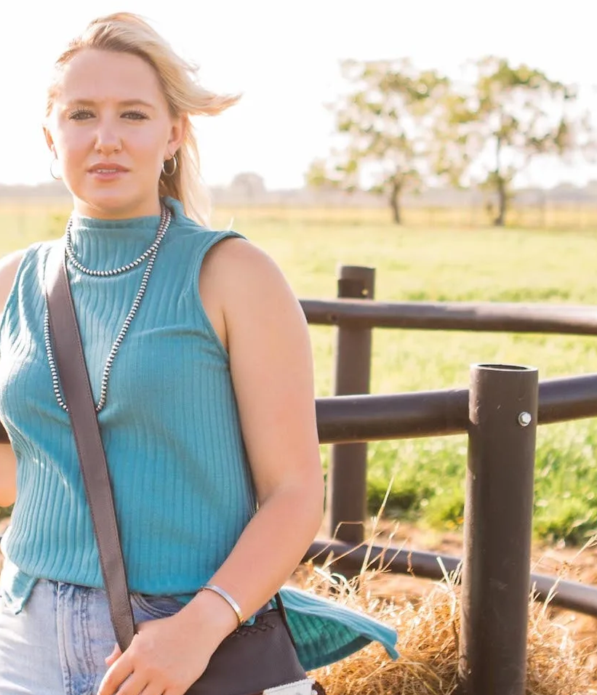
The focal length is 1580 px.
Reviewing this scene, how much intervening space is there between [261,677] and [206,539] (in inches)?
7.6

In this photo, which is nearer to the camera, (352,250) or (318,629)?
(318,629)

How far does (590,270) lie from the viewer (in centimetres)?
2760

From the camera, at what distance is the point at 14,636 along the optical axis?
73.8 inches

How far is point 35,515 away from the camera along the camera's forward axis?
1914 millimetres

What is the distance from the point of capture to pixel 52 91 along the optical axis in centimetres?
206

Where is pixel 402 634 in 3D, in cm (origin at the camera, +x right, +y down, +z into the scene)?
(15, 42, 228)

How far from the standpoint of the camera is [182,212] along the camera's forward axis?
2056 mm

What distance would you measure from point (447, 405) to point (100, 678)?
554 mm

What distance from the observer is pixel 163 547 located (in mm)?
1840

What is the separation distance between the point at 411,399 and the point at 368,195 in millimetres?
70965

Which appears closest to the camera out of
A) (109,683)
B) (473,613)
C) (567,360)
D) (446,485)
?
(109,683)

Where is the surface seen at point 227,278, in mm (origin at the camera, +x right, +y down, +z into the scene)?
(-86, -83, 1906)

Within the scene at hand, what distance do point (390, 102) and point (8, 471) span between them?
68169mm

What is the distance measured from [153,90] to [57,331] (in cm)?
33

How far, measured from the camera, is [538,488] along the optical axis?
6381 millimetres

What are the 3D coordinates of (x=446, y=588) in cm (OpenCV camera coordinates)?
(22, 36, 236)

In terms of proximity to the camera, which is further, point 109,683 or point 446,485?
point 446,485

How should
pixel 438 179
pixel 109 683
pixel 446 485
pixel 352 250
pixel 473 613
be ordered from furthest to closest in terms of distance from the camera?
1. pixel 438 179
2. pixel 352 250
3. pixel 446 485
4. pixel 473 613
5. pixel 109 683

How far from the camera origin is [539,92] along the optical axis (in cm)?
6908

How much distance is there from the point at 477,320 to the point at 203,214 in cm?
139

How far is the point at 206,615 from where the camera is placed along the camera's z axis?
67.8 inches

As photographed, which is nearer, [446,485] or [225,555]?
[225,555]
